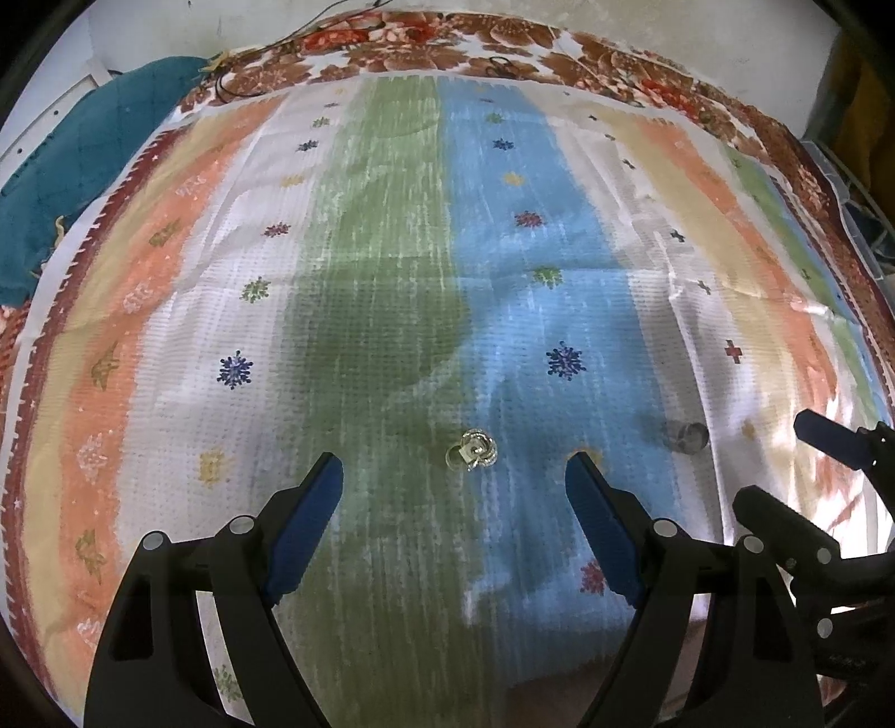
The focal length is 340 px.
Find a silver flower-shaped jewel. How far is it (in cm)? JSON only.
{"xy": [473, 448], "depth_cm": 16.2}
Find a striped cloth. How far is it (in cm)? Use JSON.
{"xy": [391, 252], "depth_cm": 21.1}
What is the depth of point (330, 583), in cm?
12.3
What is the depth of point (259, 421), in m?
0.15
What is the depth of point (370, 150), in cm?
25.9
